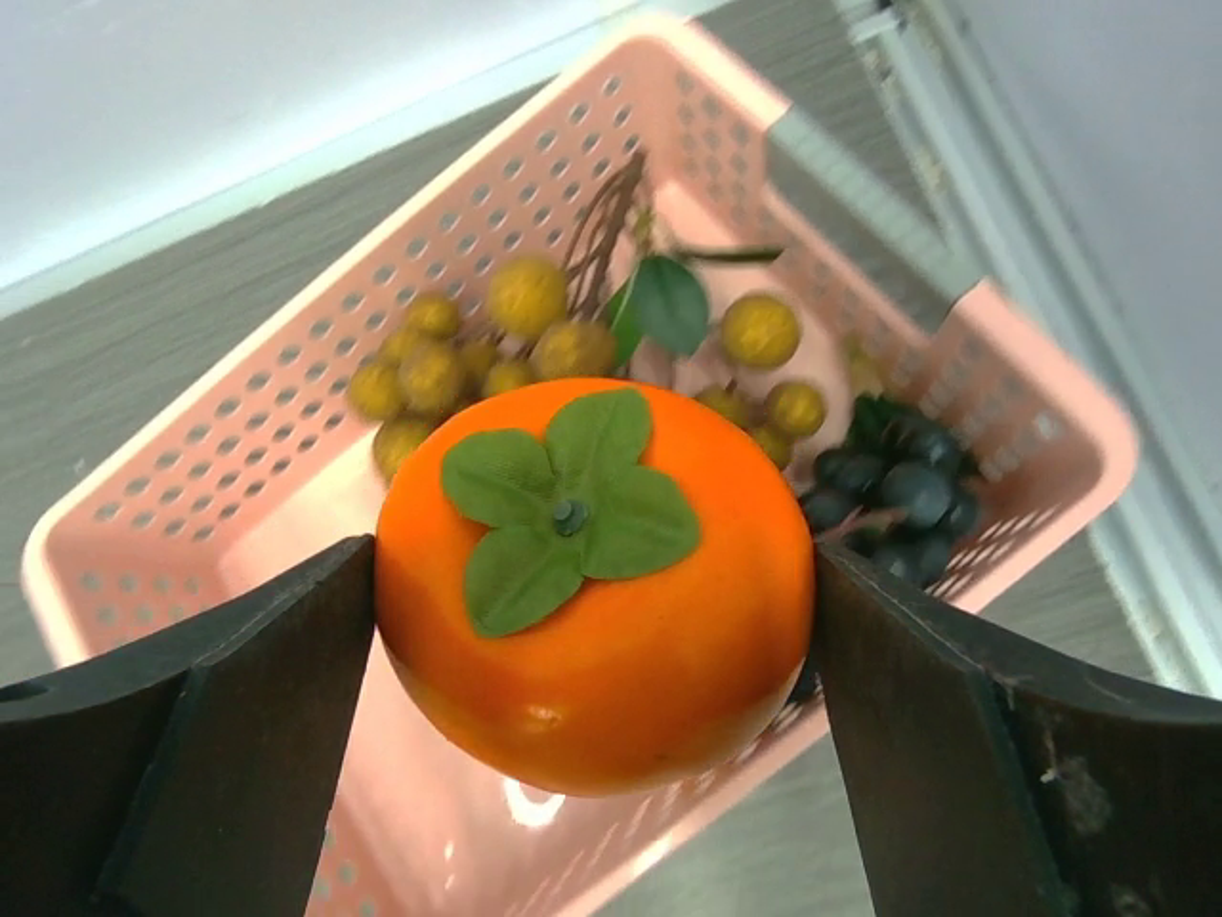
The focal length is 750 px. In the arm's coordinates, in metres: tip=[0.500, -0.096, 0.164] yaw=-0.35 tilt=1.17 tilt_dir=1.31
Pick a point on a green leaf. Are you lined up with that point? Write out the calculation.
Green leaf: at (524, 572)
Spot straight below the gripper: (589, 556)
Gap right in the picture ≈ -0.003 m
Gap up in the picture ≈ -0.007 m
Picture right, in the arm's axes = (cos(yaw), sin(yaw)) = (cos(-0.35), sin(-0.35)) = (0.939, -0.343)
Picture up, in the arm's axes = (-sin(yaw), cos(yaw)) = (0.343, 0.939)
Move = gap right × picture right + gap up × picture up = -0.003 × (0.939, -0.343) + (-0.007) × (0.343, 0.939) = (-0.005, -0.006) m
Goal = tip + move = (0.500, -0.096) + (-0.005, -0.006) = (0.495, -0.102) m
Length of the move = √((-0.005)² + (-0.006)²) = 0.008 m
Lined up (within 0.02 m)? 0.008 < 0.02, so yes
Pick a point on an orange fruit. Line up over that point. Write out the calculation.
Orange fruit: at (655, 673)
Spot straight below the gripper: (589, 556)
Gap right in the picture ≈ 0.018 m
Gap up in the picture ≈ -0.022 m
Picture right, in the arm's axes = (cos(yaw), sin(yaw)) = (cos(-0.35), sin(-0.35)) = (0.939, -0.343)
Picture up, in the arm's axes = (-sin(yaw), cos(yaw)) = (0.343, 0.939)
Move = gap right × picture right + gap up × picture up = 0.018 × (0.939, -0.343) + (-0.022) × (0.343, 0.939) = (0.009, -0.027) m
Goal = tip + move = (0.500, -0.096) + (0.009, -0.027) = (0.509, -0.123) m
Length of the move = √(0.009² + (-0.027)²) = 0.028 m
Lined up before the move (within 0.02 m)? 0.028 ≥ 0.02, so no
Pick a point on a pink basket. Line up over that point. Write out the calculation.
Pink basket: at (249, 476)
Spot straight below the gripper: (589, 556)
Gap right in the picture ≈ -0.169 m
Gap up in the picture ≈ 0.058 m
Picture right, in the arm's axes = (cos(yaw), sin(yaw)) = (cos(-0.35), sin(-0.35)) = (0.939, -0.343)
Picture up, in the arm's axes = (-sin(yaw), cos(yaw)) = (0.343, 0.939)
Move = gap right × picture right + gap up × picture up = -0.169 × (0.939, -0.343) + 0.058 × (0.343, 0.939) = (-0.139, 0.112) m
Goal = tip + move = (0.500, -0.096) + (-0.139, 0.112) = (0.361, 0.016) m
Length of the move = √((-0.139)² + 0.112²) = 0.179 m
Lined up before the move (within 0.02 m)? 0.179 ≥ 0.02, so no
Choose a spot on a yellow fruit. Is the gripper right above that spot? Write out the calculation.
Yellow fruit: at (760, 333)
Spot straight below the gripper: (589, 556)
Gap right in the picture ≈ 0.037 m
Gap up in the picture ≈ 0.083 m
Picture right, in the arm's axes = (cos(yaw), sin(yaw)) = (cos(-0.35), sin(-0.35)) = (0.939, -0.343)
Picture up, in the arm's axes = (-sin(yaw), cos(yaw)) = (0.343, 0.939)
Move = gap right × picture right + gap up × picture up = 0.037 × (0.939, -0.343) + 0.083 × (0.343, 0.939) = (0.063, 0.065) m
Goal = tip + move = (0.500, -0.096) + (0.063, 0.065) = (0.563, -0.031) m
Length of the move = √(0.063² + 0.065²) = 0.091 m
Lined up (within 0.02 m)? 0.091 ≥ 0.02, so no
